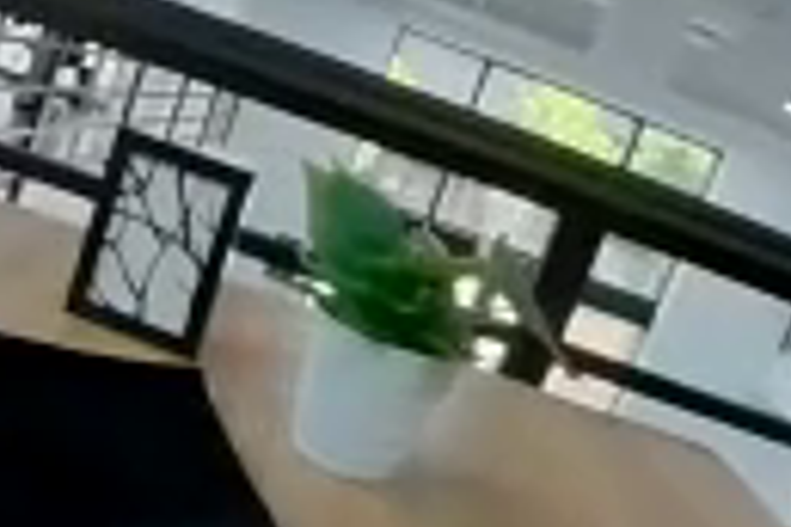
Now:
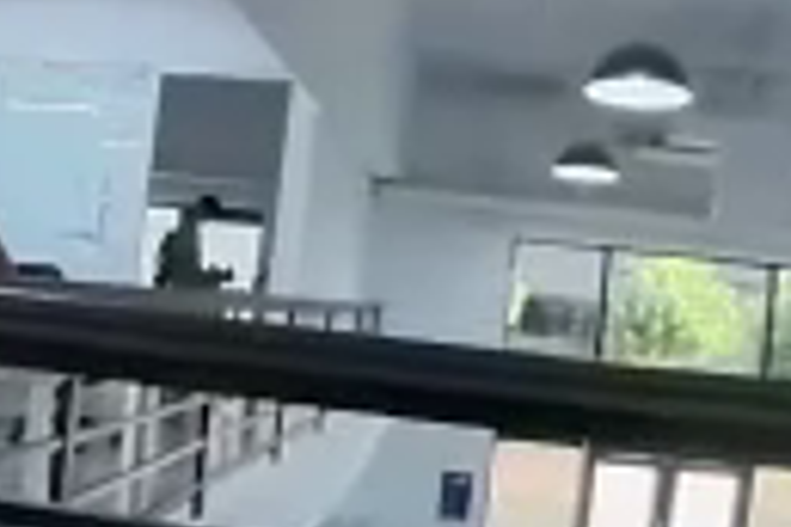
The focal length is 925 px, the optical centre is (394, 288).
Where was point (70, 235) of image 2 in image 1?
out of view
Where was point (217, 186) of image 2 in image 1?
out of view
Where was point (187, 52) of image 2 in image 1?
out of view
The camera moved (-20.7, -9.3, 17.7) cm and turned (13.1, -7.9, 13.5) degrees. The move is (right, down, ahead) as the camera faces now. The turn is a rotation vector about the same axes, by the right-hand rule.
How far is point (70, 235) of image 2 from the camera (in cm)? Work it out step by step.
Same point in image 1: out of view, so can't triangulate
Estimated depth: about 519.5 cm
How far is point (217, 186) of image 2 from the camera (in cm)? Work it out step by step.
Same point in image 1: out of view, so can't triangulate
Estimated depth: about 533.3 cm
